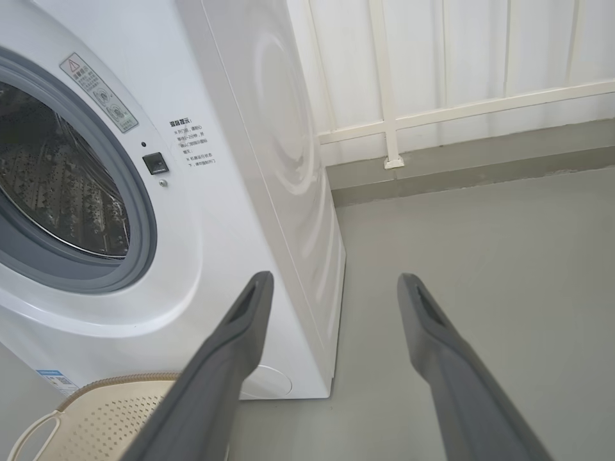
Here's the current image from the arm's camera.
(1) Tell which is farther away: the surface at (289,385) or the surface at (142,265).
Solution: surface at (289,385)
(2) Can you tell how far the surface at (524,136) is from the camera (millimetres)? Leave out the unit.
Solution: 1063
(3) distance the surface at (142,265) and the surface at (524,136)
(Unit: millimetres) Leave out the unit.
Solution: 1243
